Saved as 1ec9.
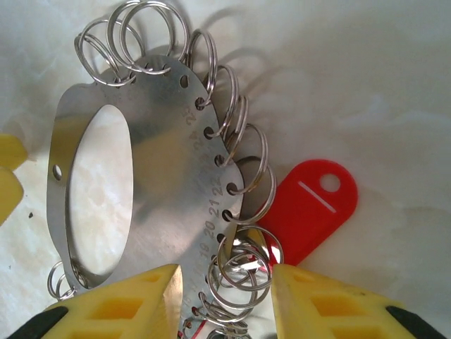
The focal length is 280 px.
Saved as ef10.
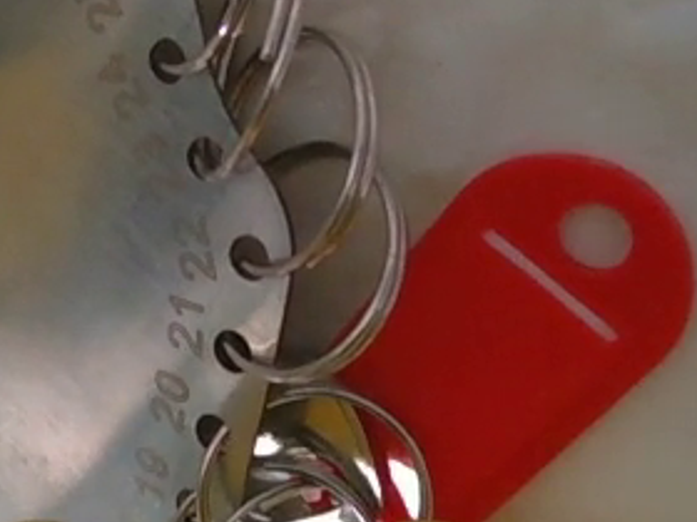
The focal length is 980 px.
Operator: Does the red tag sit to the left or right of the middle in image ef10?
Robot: right
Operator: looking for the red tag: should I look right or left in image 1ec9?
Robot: right
